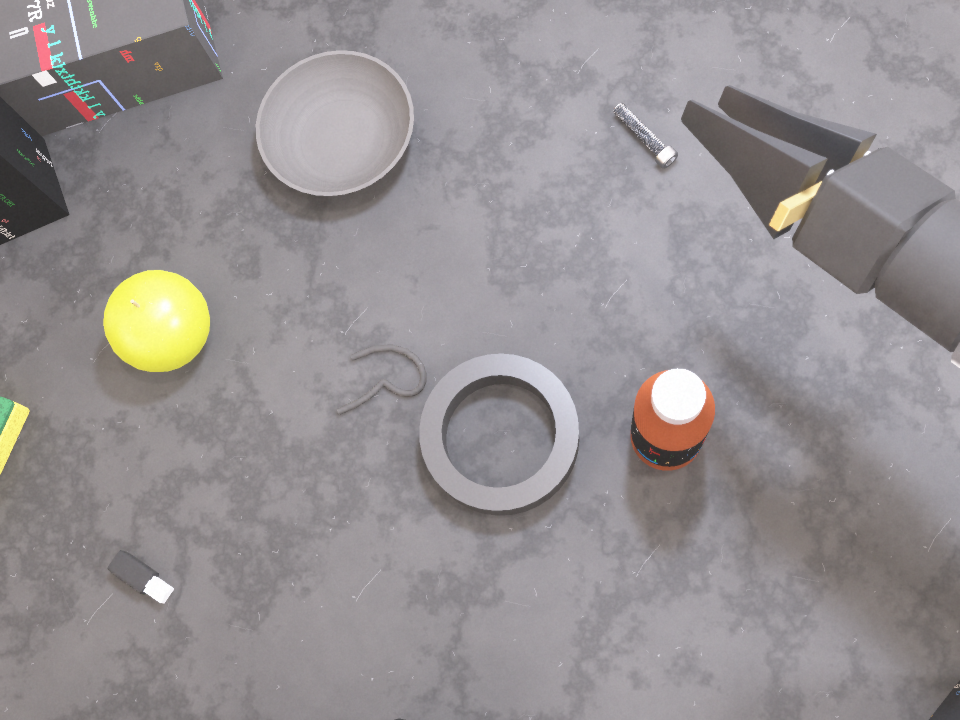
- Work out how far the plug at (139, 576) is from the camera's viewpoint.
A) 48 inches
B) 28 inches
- B
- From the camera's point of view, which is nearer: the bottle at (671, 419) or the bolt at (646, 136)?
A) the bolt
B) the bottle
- B
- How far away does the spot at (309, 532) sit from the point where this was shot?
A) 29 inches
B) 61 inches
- A
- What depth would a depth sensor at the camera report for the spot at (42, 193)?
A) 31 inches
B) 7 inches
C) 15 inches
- A
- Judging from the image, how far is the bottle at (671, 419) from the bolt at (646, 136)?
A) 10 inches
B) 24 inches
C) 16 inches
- A
